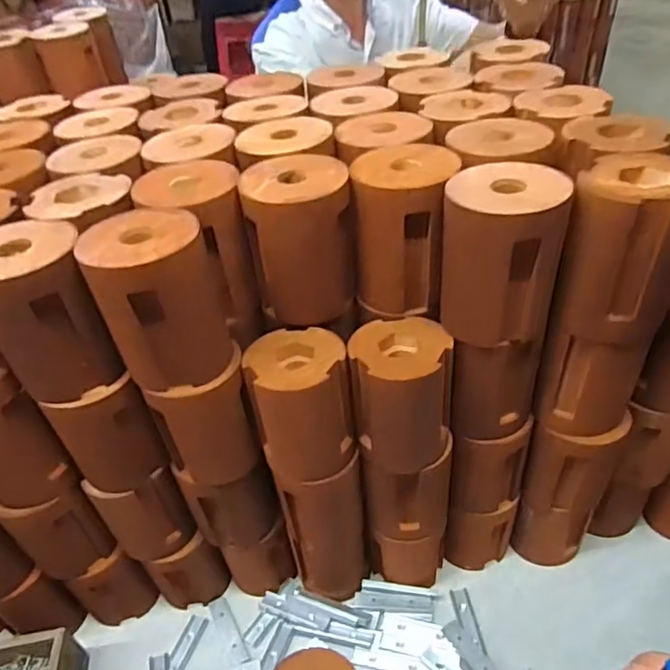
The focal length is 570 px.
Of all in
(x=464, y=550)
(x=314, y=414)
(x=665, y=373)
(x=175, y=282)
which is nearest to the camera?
(x=175, y=282)

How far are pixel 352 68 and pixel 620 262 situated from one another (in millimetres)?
382

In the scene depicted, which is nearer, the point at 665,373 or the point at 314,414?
the point at 314,414

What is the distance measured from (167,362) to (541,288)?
0.26 meters

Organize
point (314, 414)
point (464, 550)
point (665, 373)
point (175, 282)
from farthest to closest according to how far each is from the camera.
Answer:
point (464, 550) > point (665, 373) > point (314, 414) > point (175, 282)

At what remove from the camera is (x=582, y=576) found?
0.58 m

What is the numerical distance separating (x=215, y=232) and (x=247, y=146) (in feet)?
0.32

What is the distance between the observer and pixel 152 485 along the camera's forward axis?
477mm

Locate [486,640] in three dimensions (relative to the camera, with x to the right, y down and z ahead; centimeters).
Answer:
(15.1, 30.5, 51.3)

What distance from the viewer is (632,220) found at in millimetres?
366

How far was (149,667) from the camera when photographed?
1.695ft

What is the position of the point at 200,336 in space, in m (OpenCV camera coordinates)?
(-0.094, 0.006, 0.405)

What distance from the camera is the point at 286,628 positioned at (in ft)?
1.77

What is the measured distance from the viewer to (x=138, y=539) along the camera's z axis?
518mm

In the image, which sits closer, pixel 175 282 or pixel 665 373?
pixel 175 282

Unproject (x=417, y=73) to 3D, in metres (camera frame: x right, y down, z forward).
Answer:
(0.080, -0.242, 0.609)

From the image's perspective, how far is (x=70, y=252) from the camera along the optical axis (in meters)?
0.37

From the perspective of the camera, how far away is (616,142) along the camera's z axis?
437mm

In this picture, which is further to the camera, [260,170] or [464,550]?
[464,550]

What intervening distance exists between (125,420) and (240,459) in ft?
0.31

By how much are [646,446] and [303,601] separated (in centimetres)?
36.9

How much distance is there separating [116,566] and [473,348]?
15.73 inches

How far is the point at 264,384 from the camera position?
0.40m
